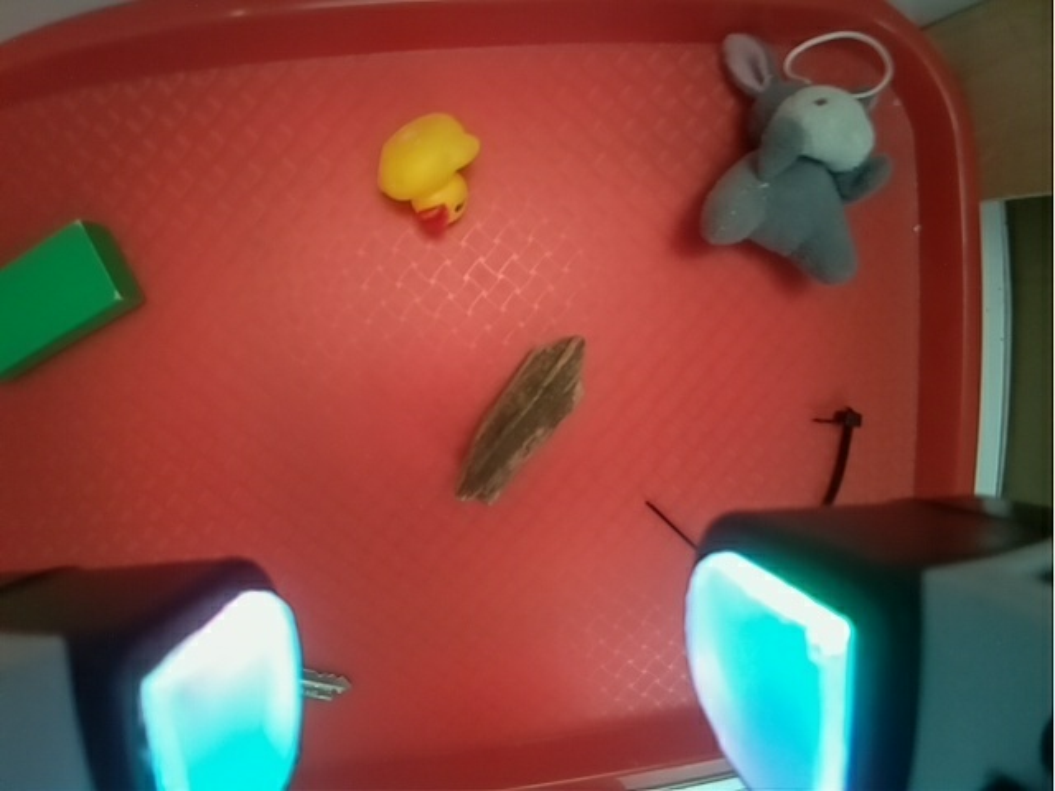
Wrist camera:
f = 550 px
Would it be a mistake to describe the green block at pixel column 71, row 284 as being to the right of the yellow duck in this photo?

Yes.

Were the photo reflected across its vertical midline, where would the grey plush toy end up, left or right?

Left.

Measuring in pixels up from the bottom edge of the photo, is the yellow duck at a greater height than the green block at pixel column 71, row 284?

Yes.

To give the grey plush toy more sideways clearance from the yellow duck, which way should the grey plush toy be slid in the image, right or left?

Right.

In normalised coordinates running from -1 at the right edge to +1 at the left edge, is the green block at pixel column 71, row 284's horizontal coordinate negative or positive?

Positive.

